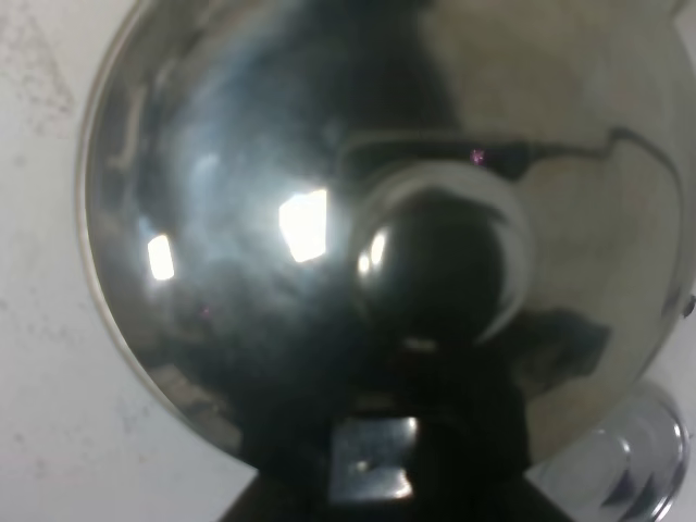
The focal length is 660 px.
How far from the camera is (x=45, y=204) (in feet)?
0.65

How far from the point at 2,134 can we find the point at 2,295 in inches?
1.93

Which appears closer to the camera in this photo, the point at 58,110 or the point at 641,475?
the point at 58,110

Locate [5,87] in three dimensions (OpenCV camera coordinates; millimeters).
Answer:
(-98, -50, 190)

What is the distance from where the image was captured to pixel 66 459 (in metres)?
0.23

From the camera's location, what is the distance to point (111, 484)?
0.782 ft

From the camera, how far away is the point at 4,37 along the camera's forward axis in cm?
18.6

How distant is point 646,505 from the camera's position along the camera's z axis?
0.29 m

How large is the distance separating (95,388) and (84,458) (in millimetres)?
27

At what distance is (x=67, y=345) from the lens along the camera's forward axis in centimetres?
21.6

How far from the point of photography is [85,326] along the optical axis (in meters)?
0.21

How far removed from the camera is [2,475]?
22.3cm

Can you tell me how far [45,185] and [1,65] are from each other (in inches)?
1.37

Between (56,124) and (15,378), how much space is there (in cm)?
8.3

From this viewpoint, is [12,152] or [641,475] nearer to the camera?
[12,152]

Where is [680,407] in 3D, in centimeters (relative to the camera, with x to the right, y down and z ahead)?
(13.8, 6.1, 28.0)

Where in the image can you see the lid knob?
(440, 266)
